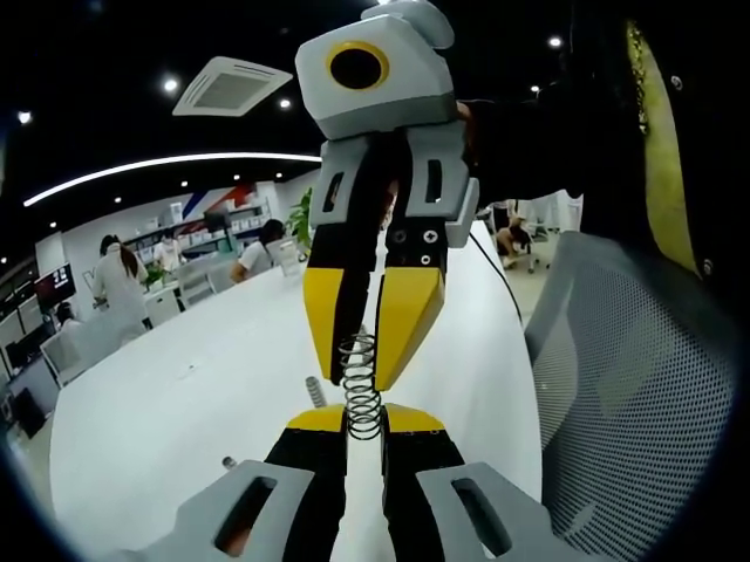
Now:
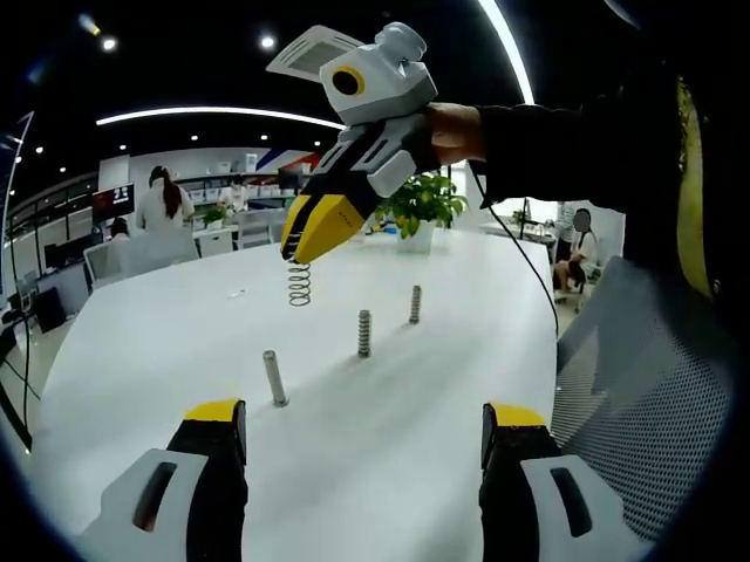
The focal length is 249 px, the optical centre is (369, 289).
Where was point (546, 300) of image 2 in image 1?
[500, 282]
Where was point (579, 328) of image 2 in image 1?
[545, 314]
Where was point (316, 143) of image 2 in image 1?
[236, 177]
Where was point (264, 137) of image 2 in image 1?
[184, 183]
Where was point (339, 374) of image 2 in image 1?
hidden
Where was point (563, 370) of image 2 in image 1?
[535, 364]
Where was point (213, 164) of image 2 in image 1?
[141, 223]
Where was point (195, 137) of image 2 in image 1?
[118, 199]
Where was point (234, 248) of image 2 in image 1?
[181, 307]
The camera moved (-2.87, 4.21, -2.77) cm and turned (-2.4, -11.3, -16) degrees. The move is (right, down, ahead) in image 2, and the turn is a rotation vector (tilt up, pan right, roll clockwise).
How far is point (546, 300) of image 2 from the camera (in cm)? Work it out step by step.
In image 1: (500, 282)
Lens distortion: too large to triangulate
Estimated depth ≈ 46.4 cm
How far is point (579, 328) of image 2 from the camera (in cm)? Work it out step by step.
In image 1: (545, 314)
Lens distortion: too large to triangulate
Estimated depth ≈ 27.5 cm
